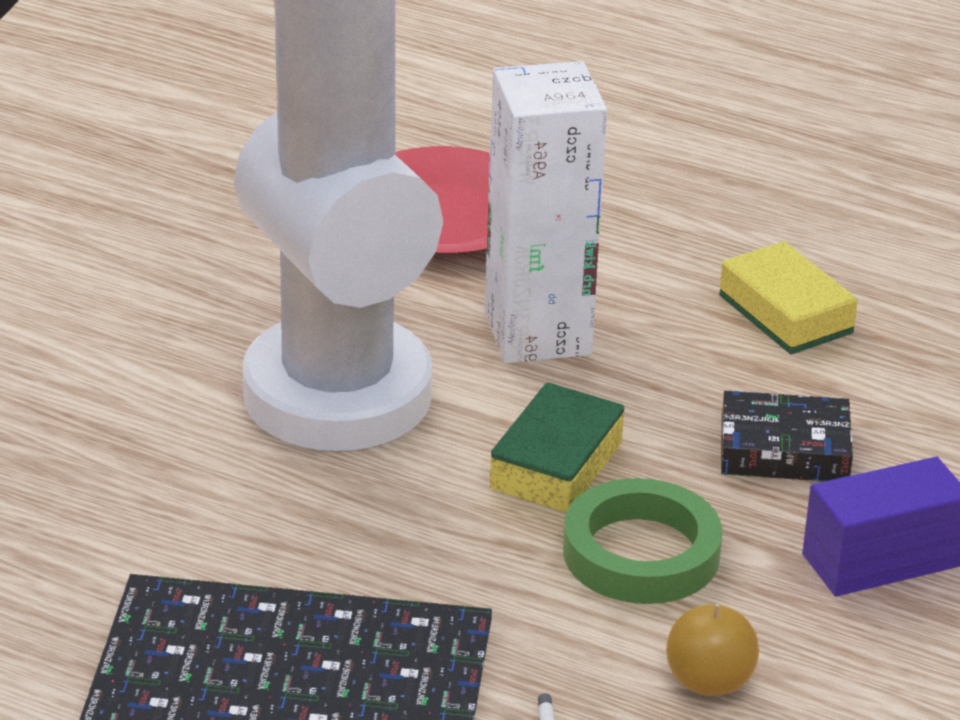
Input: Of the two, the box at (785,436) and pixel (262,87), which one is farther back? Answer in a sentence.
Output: Of the pair the box at (785,436) and pixel (262,87), the one farther out is pixel (262,87).
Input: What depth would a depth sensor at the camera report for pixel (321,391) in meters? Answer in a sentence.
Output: From the viewpoint of this photo, pixel (321,391) is 2.01m away.
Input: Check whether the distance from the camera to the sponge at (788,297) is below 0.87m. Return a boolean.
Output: false
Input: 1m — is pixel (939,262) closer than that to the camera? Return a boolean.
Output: false
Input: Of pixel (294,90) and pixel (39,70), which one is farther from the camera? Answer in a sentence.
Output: Between pixel (39,70) and pixel (294,90), the object deeper in the scene is pixel (39,70).
